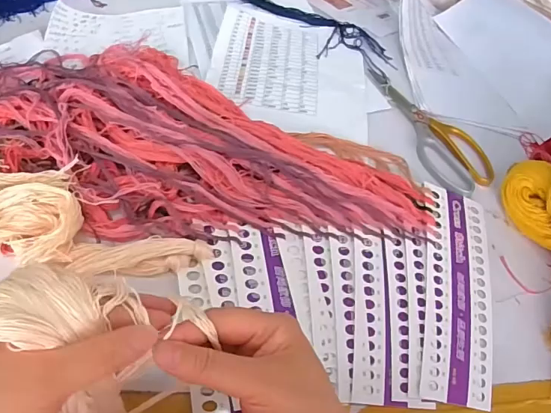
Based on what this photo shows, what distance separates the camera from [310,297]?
16.20 inches

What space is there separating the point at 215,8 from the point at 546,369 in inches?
26.09

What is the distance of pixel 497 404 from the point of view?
1.234ft

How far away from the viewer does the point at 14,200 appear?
391 mm

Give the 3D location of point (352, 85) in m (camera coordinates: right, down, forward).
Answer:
(0.108, -0.159, 0.593)

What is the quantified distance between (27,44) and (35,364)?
0.554 metres

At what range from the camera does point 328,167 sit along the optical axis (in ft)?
1.561

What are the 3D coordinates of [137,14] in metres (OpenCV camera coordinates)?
(-0.195, -0.303, 0.649)

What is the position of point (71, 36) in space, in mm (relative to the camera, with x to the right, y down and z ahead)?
(-282, -260, 598)

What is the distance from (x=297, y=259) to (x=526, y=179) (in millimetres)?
297

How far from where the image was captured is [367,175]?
1.571ft

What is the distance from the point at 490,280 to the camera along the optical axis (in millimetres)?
455

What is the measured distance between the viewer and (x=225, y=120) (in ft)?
1.661

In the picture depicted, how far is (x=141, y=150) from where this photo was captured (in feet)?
1.492

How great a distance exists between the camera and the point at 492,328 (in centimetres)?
42.1
